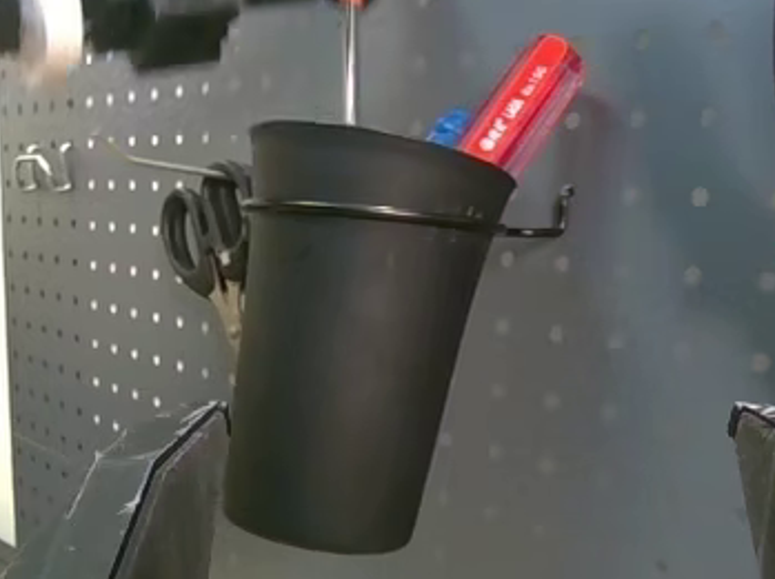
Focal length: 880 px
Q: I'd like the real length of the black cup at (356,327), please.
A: Approximately 11.9 cm.
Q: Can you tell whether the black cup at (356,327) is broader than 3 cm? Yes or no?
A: Yes.
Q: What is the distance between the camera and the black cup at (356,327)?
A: Approximately 24.7 cm.
